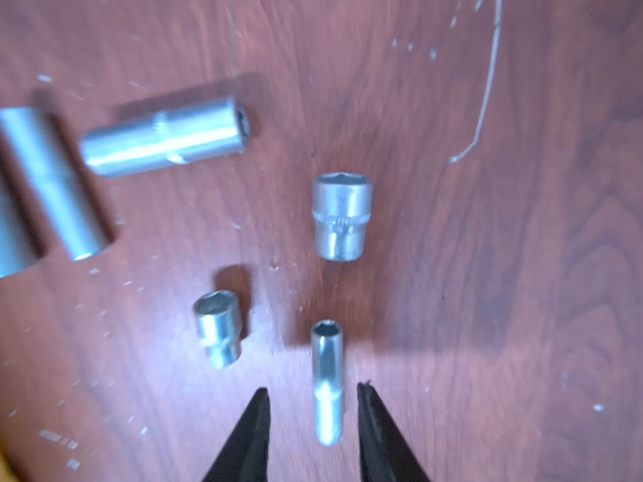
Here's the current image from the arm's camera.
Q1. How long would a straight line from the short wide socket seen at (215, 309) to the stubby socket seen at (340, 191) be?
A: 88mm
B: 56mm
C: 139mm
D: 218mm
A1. B

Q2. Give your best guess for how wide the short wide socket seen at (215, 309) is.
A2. 14mm

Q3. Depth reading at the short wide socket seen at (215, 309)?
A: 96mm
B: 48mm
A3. A

